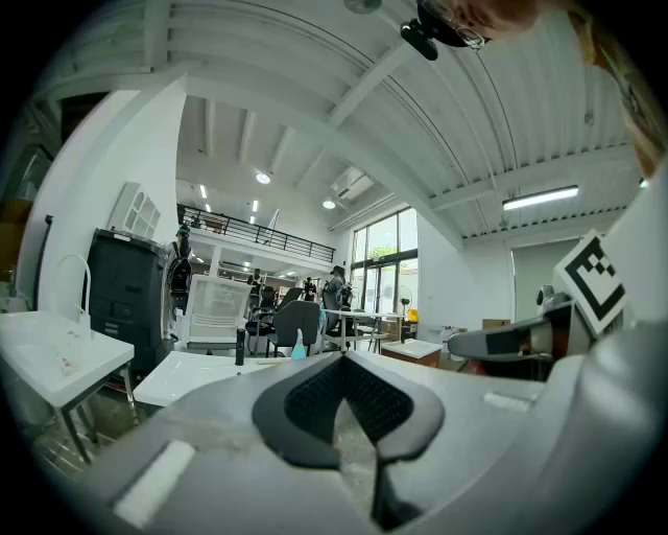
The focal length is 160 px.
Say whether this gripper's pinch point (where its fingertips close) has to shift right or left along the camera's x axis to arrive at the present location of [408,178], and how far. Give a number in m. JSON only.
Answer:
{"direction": "right", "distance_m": 0.927}

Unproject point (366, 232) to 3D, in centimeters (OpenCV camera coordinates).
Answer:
(119.2, -141.6, 595.1)

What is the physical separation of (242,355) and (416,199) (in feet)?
7.92

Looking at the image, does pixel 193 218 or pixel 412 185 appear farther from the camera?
pixel 193 218

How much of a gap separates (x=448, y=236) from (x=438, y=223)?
611 mm

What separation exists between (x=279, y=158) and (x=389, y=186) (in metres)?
4.64

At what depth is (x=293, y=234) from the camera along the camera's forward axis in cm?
622.5

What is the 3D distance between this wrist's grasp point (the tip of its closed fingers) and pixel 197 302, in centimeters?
122.8

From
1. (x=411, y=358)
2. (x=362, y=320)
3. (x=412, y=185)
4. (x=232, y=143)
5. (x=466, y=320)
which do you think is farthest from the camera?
(x=232, y=143)

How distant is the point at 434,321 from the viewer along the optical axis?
132.96 inches

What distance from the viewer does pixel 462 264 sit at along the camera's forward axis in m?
3.05

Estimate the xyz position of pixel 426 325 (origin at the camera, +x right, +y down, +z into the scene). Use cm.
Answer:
(226.5, 142.4, 351.5)

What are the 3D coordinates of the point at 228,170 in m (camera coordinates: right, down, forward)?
(-3.973, -3.612, 4.555)

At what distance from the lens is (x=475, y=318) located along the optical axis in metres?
2.66

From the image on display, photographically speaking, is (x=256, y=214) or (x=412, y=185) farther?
(x=256, y=214)

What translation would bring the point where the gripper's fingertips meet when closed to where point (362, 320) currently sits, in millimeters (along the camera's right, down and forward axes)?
(433, 802, 2414)

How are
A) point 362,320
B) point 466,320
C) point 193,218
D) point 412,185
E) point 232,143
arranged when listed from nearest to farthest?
1. point 412,185
2. point 362,320
3. point 466,320
4. point 232,143
5. point 193,218

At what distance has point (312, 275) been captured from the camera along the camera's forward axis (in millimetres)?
6859

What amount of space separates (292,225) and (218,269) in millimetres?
3339

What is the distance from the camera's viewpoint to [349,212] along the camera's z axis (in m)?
6.11

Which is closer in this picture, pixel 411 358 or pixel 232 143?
pixel 411 358

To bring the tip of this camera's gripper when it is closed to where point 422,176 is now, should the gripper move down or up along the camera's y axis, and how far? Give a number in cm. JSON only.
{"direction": "up", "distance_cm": 127.9}

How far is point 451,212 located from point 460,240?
41.57 inches

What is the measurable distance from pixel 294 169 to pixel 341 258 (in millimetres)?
3891

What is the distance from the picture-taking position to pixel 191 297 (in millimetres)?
823

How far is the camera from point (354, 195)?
546.2cm

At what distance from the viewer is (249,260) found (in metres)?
5.72
